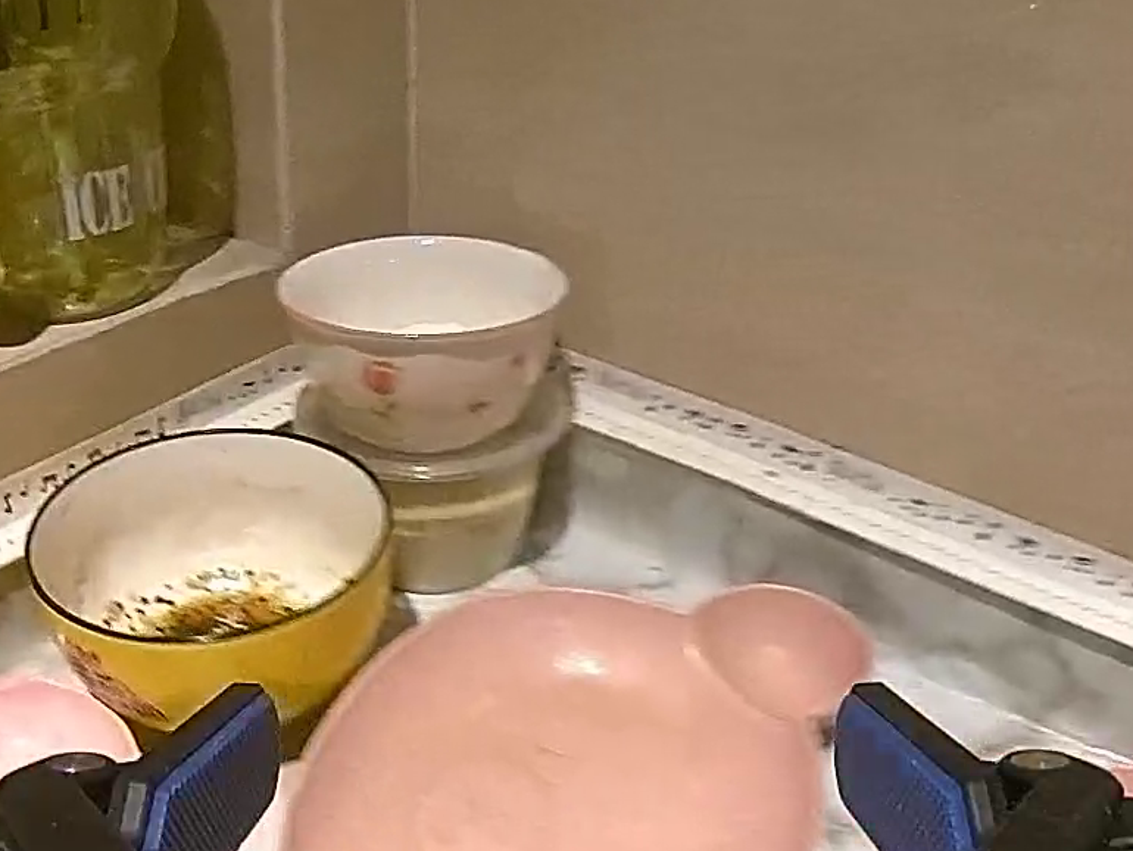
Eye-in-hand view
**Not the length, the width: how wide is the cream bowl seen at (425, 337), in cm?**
9.4

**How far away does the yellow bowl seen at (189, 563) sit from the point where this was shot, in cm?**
42.2

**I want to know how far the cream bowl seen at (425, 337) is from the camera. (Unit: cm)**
38.2

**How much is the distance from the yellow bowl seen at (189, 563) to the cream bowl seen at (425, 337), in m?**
0.138

